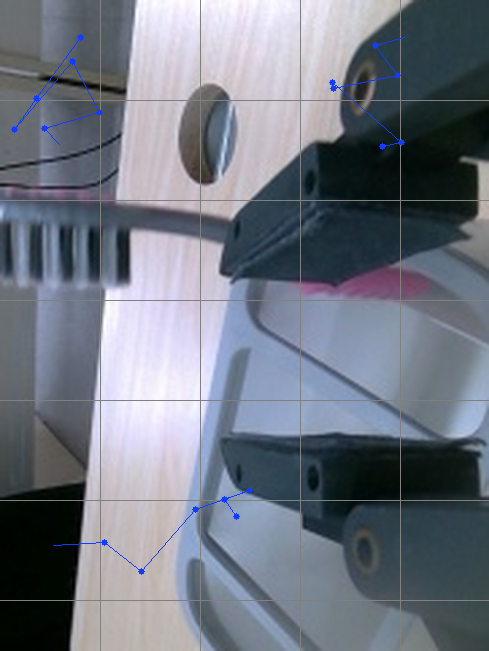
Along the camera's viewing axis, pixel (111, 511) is 18.6 inches out.
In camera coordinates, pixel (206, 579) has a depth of 7.6 inches.
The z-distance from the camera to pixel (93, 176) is 63.1 inches.
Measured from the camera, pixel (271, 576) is 7.0 inches away.
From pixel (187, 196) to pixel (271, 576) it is 9.3 inches.
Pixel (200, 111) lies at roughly 13.8 inches from the camera.
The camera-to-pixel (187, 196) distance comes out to 13.9 inches.
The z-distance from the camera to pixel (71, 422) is 79.5 inches.
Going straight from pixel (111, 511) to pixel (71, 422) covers 64.4 inches.
